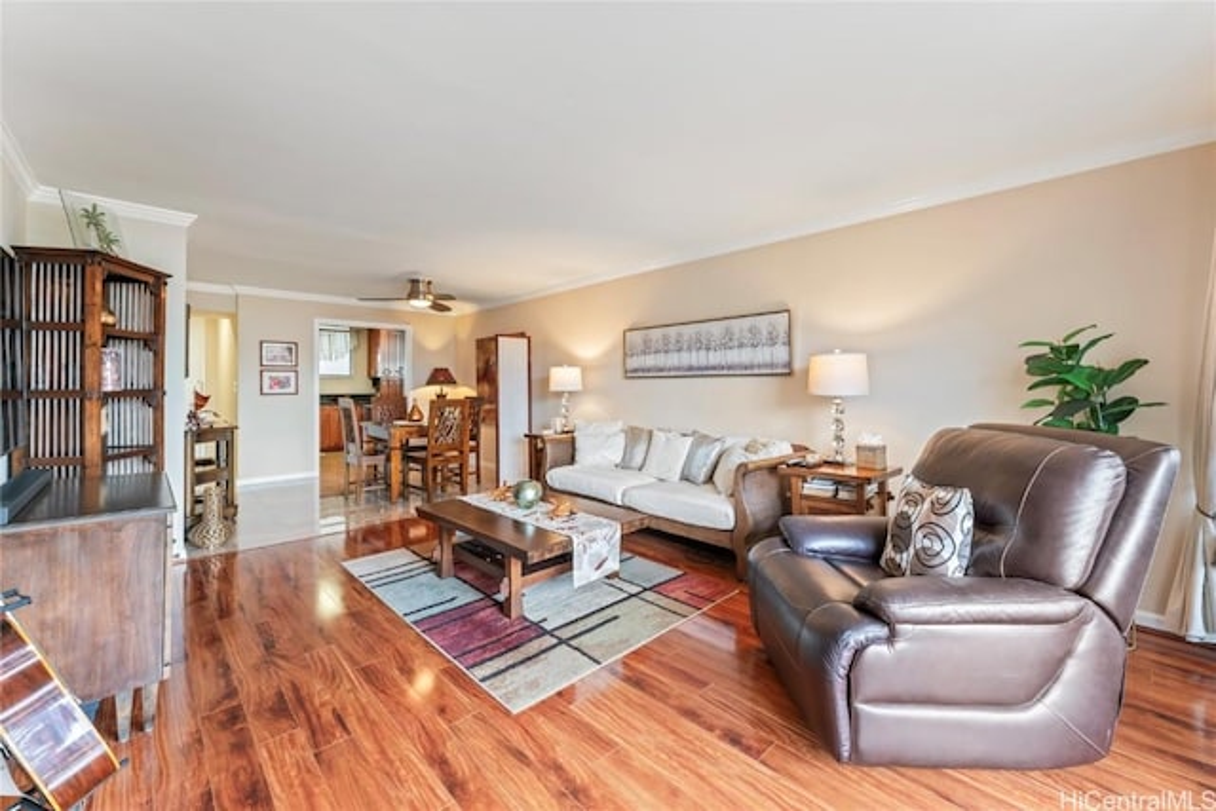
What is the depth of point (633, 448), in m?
4.535
